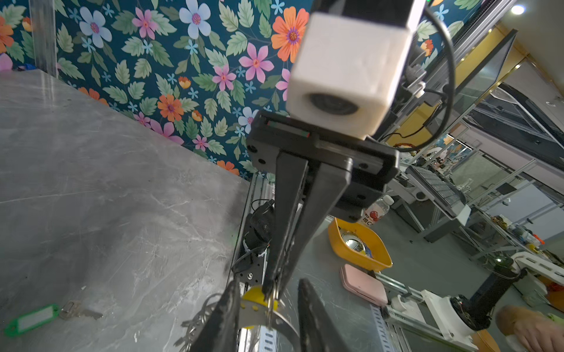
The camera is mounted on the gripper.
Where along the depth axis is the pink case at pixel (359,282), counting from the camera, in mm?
613 mm
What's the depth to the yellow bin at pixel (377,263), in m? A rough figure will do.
0.68 m
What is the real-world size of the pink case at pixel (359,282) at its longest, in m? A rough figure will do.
0.17 m
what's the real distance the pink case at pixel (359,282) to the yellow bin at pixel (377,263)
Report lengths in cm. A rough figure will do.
11 cm
